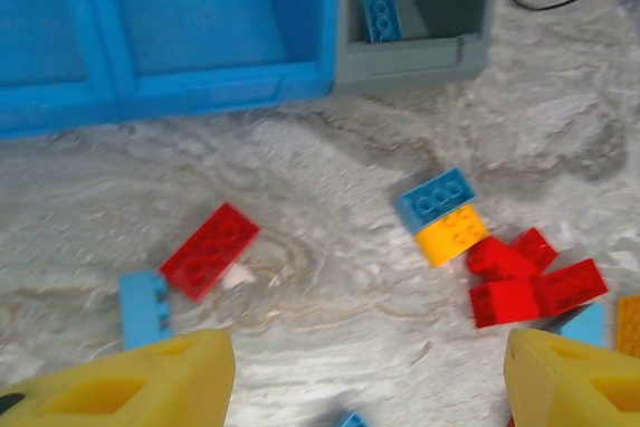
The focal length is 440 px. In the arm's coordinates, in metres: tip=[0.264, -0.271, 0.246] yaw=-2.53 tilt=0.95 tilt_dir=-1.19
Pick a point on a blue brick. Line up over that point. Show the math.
Blue brick: at (381, 16)
Going straight down, the gripper lands at: (261, 389)
Error right in the picture ≈ 0.073 m
Error up in the picture ≈ 0.321 m
Picture right, in the arm's axes = (cos(yaw), sin(yaw)) = (cos(-2.53), sin(-2.53)) = (-0.819, -0.574)
Picture up, in the arm's axes = (-sin(yaw), cos(yaw)) = (0.574, -0.819)
Move = error right × picture right + error up × picture up = 0.073 × (-0.819, -0.574) + 0.321 × (0.574, -0.819) = (0.124, -0.305) m
New position = tip + move = (0.264, -0.271) + (0.124, -0.305) = (0.388, -0.576) m
Length of the move = √(0.124² + (-0.305)²) = 0.329 m
Lined up before the move (within 0.02 m)? 0.329 ≥ 0.02, so no
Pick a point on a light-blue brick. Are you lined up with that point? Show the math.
Light-blue brick: at (143, 309)
Going straight down, the gripper lands at: (261, 389)
Error right in the picture ≈ -0.077 m
Error up in the picture ≈ 0.042 m
Picture right, in the arm's axes = (cos(yaw), sin(yaw)) = (cos(-2.53), sin(-2.53)) = (-0.819, -0.574)
Picture up, in the arm's axes = (-sin(yaw), cos(yaw)) = (0.574, -0.819)
Move = error right × picture right + error up × picture up = -0.077 × (-0.819, -0.574) + 0.042 × (0.574, -0.819) = (0.087, 0.010) m
New position = tip + move = (0.264, -0.271) + (0.087, 0.010) = (0.351, -0.261) m
Length of the move = √(0.087² + 0.010²) = 0.088 m
Lined up (within 0.02 m)? 0.088 ≥ 0.02, so no
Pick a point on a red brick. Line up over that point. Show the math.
Red brick: at (209, 250)
Going straight down, the gripper lands at: (261, 389)
Error right in the picture ≈ -0.045 m
Error up in the picture ≈ 0.084 m
Picture right, in the arm's axes = (cos(yaw), sin(yaw)) = (cos(-2.53), sin(-2.53)) = (-0.819, -0.574)
Picture up, in the arm's axes = (-sin(yaw), cos(yaw)) = (0.574, -0.819)
Move = error right × picture right + error up × picture up = -0.045 × (-0.819, -0.574) + 0.084 × (0.574, -0.819) = (0.085, -0.043) m
New position = tip + move = (0.264, -0.271) + (0.085, -0.043) = (0.349, -0.314) m
Length of the move = √(0.085² + (-0.043)²) = 0.095 m
Lined up before the move (within 0.02 m)? 0.095 ≥ 0.02, so no
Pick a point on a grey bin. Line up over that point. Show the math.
Grey bin: at (413, 59)
Going straight down, the gripper lands at: (261, 389)
Error right in the picture ≈ 0.093 m
Error up in the picture ≈ 0.253 m
Picture right, in the arm's axes = (cos(yaw), sin(yaw)) = (cos(-2.53), sin(-2.53)) = (-0.819, -0.574)
Picture up, in the arm's axes = (-sin(yaw), cos(yaw)) = (0.574, -0.819)
Move = error right × picture right + error up × picture up = 0.093 × (-0.819, -0.574) + 0.253 × (0.574, -0.819) = (0.069, -0.261) m
New position = tip + move = (0.264, -0.271) + (0.069, -0.261) = (0.333, -0.532) m
Length of the move = √(0.069² + (-0.261)²) = 0.270 m
Lined up before the move (within 0.02 m)? 0.270 ≥ 0.02, so no
